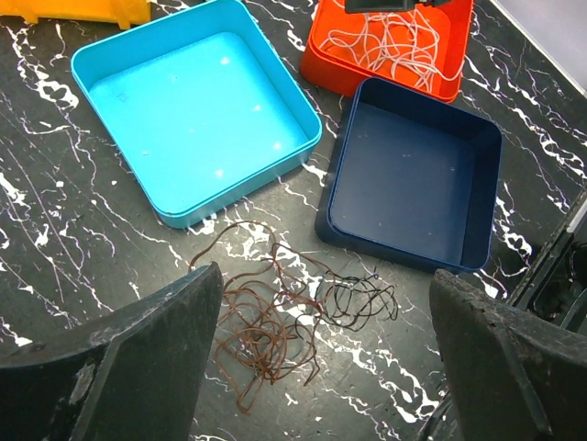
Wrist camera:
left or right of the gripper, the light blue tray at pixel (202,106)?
left
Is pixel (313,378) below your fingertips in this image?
yes
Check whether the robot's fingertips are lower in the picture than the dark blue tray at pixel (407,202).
yes
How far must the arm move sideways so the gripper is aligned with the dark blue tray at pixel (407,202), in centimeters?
right by 9.7
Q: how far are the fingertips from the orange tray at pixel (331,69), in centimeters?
35.2
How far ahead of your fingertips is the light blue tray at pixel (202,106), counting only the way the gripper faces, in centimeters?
29.8
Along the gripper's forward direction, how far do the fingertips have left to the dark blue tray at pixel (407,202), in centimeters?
24.3
